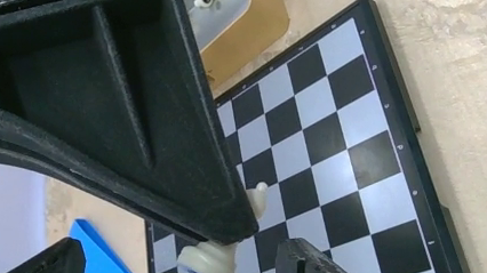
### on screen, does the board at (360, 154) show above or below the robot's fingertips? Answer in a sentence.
The board at (360, 154) appears above the robot's fingertips in the image.

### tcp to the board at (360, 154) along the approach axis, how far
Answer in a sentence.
The along-axis distance from the fingertips to the board at (360, 154) works out to 6.0 in.

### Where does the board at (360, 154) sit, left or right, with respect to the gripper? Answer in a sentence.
From the hand's current position, the board at (360, 154) is to the right.

